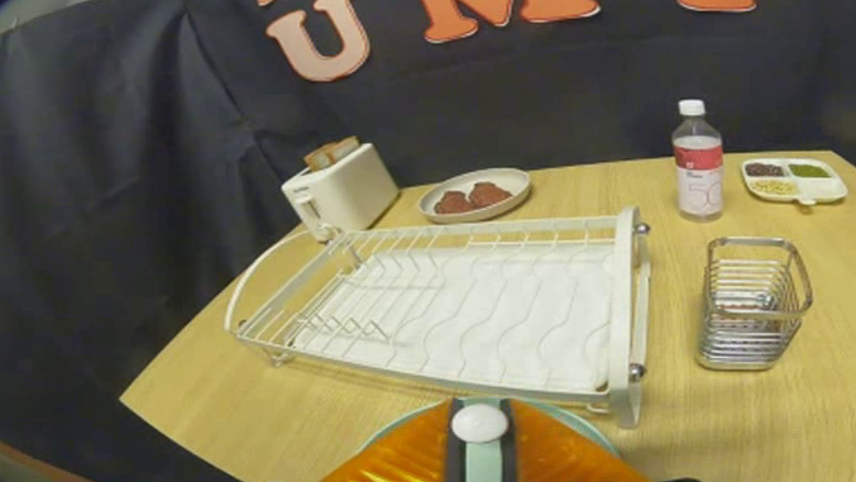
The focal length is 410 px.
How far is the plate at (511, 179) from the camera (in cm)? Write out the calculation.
Real size ≈ 20.1 cm
Edge pixels: (418, 206), (529, 187)
Size in the image = √((529 − 418)² + (206 − 187)²) = 113 px
Distance = focal length × real size ÷ size in the image = 410 × 20.1 ÷ 113 = 72.9 cm
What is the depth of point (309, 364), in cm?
46.0
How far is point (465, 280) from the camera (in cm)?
50.6
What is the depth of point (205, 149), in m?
1.02
